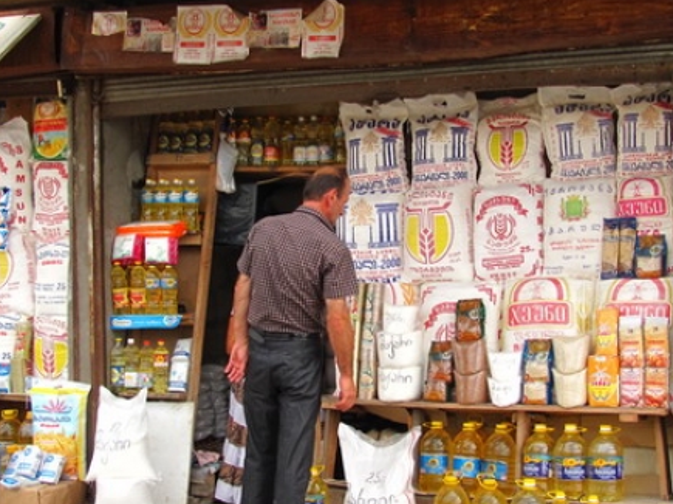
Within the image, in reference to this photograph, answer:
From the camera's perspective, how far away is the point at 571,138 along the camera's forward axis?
5.97 meters

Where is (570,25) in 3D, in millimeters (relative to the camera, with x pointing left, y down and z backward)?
(-1204, -1167, -5384)

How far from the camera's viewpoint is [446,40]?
222 inches

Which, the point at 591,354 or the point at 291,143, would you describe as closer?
the point at 591,354

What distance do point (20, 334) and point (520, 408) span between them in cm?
331

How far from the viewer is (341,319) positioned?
4.96 meters

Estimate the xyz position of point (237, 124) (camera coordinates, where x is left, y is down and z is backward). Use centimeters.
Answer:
(65, -83, -688)

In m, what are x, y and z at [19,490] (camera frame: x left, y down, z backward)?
(1.84, 1.39, -6.10)

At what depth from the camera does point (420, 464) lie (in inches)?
233

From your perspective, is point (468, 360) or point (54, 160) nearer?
point (468, 360)

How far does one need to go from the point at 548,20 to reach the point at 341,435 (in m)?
2.45

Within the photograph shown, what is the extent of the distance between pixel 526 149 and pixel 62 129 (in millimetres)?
2938

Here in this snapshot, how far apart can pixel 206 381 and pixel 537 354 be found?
230 centimetres

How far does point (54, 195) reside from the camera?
6.76 meters

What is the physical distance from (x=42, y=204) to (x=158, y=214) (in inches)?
29.5

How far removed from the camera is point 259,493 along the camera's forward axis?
519 centimetres

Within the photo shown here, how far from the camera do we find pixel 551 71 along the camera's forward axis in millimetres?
5592

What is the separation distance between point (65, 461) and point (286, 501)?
192 centimetres

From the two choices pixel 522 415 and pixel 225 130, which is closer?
pixel 522 415

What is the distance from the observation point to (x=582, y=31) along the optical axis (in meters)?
5.35

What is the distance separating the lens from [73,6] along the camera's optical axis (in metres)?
6.45
